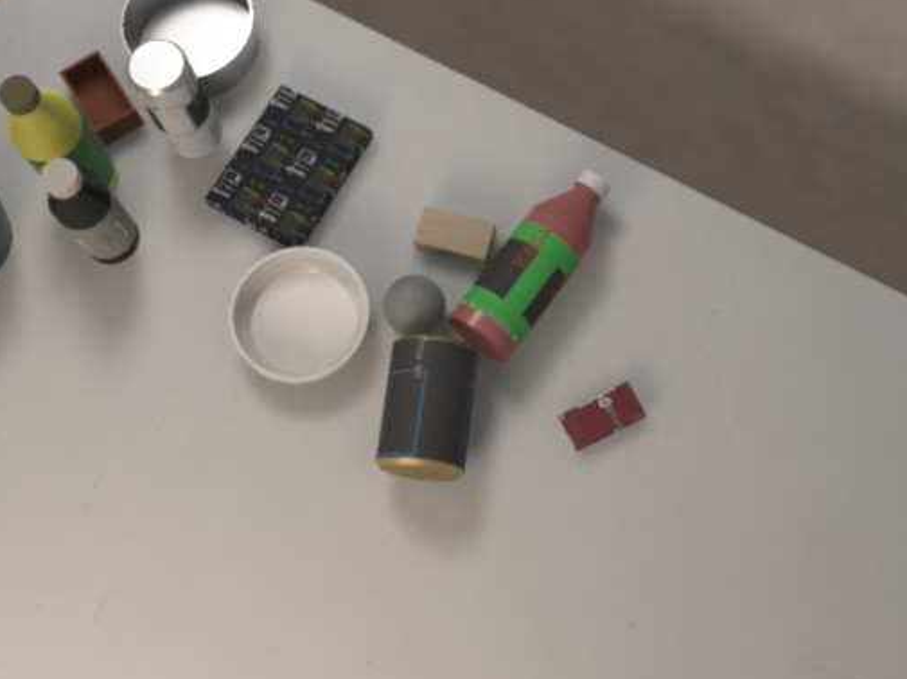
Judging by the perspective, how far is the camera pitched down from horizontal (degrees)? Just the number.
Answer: 73
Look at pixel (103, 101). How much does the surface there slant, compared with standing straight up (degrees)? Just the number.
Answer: 90
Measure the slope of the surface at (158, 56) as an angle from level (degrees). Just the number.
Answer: 0
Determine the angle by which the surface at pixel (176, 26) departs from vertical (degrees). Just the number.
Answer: 90
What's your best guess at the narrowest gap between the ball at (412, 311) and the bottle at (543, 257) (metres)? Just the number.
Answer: 0.006
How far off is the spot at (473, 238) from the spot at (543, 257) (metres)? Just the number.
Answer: 0.080
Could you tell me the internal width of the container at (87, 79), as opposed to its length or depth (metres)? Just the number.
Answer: 0.036
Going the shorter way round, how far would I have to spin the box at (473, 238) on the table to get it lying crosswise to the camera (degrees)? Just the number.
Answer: 16
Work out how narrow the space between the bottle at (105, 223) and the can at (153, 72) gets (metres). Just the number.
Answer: 0.073
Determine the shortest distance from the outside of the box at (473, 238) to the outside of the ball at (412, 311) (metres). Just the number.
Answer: 0.032
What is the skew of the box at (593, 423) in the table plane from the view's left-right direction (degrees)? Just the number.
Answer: 26
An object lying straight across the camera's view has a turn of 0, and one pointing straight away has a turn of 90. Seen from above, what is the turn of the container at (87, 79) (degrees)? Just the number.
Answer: 57
